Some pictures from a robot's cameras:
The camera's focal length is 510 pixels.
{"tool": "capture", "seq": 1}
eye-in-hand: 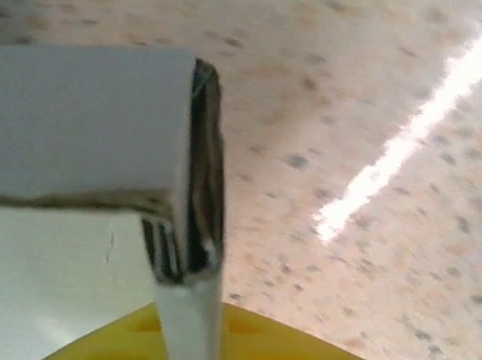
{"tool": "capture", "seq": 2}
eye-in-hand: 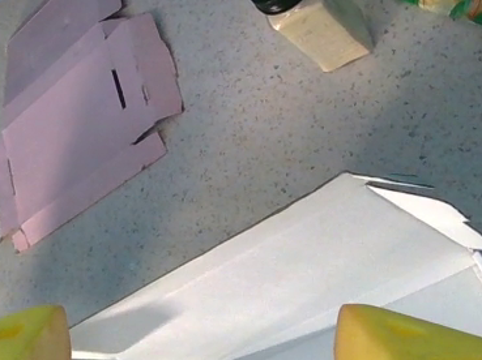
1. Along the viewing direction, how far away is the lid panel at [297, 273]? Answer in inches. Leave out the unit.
9.9
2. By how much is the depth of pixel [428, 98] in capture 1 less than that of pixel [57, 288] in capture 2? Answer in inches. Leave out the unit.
16.8
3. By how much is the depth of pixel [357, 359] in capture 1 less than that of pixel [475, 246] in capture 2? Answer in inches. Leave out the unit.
7.9
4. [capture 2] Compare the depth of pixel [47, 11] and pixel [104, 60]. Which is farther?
pixel [47, 11]
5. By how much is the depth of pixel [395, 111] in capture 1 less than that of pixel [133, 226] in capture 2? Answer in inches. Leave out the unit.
15.0
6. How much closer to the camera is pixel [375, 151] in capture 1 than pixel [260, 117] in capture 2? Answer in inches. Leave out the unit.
12.5
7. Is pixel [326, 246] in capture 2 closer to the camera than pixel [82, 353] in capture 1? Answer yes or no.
No
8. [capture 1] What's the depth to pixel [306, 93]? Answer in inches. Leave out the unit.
3.9
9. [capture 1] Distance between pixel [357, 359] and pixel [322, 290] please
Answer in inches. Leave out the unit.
2.3
